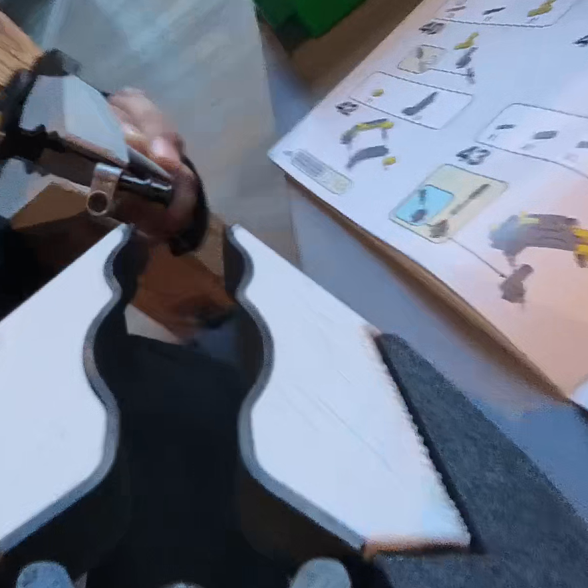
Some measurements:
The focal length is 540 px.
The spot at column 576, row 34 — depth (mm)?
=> 217 millimeters
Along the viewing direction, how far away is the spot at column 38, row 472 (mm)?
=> 66 millimeters
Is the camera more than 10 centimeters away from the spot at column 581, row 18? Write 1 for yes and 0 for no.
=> 1
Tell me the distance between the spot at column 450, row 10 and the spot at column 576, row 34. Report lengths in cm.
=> 7.8 centimeters
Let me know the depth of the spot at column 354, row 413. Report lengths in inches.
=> 3.3 inches
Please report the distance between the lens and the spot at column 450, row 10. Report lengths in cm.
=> 27.7 centimeters
